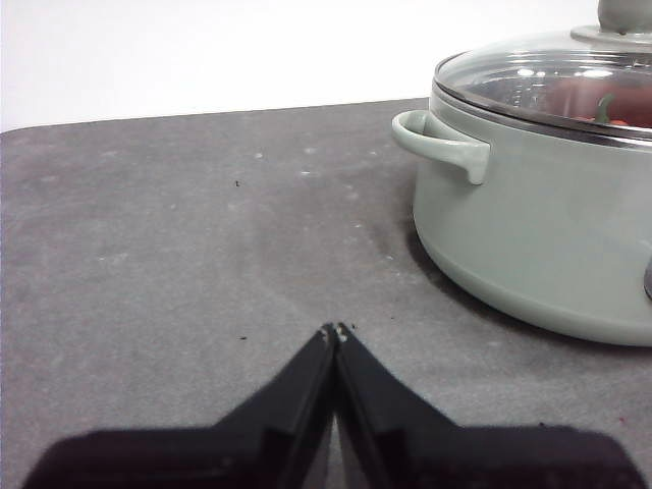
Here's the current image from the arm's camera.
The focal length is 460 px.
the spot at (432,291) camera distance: 34.0 cm.
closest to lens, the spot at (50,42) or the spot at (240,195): The spot at (240,195).
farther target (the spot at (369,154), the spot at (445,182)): The spot at (369,154).
